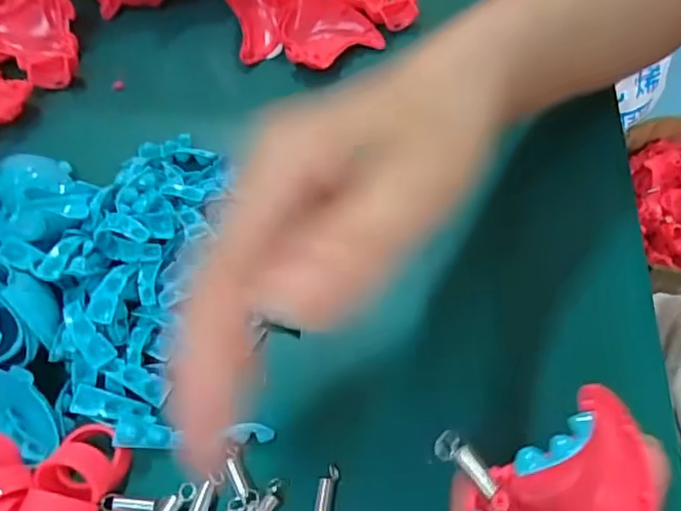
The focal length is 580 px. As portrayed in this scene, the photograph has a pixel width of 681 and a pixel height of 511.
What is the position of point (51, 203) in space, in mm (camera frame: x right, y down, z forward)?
(-140, -25, 306)

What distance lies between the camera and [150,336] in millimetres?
261

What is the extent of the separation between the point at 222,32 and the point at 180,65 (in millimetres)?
38

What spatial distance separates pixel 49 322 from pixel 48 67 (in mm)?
180

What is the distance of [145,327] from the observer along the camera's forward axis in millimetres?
262

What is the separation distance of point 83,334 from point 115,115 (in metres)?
0.16

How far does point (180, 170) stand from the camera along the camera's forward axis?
1.036 ft

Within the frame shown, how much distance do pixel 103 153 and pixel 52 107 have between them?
0.05m

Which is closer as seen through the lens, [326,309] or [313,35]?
[326,309]

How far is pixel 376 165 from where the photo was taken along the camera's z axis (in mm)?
161

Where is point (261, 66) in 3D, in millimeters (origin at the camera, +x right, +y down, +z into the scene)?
(-47, -115, 372)

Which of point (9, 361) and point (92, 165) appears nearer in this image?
point (9, 361)

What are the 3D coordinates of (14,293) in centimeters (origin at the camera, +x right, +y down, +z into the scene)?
(-13.2, 1.6, 25.6)

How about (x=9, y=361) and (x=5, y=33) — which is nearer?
(x=9, y=361)

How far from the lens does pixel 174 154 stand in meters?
0.33

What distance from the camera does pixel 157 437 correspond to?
246 mm

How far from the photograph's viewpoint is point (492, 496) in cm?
16.5

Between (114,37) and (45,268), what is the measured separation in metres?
0.20

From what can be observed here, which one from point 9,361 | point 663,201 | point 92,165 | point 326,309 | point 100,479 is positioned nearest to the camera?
point 326,309

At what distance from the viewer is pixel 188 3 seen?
41.3 centimetres

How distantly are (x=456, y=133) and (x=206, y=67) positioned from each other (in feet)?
0.80

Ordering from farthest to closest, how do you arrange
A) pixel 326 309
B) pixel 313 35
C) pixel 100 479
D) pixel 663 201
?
pixel 663 201 > pixel 313 35 > pixel 100 479 > pixel 326 309

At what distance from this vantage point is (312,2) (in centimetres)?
37.2
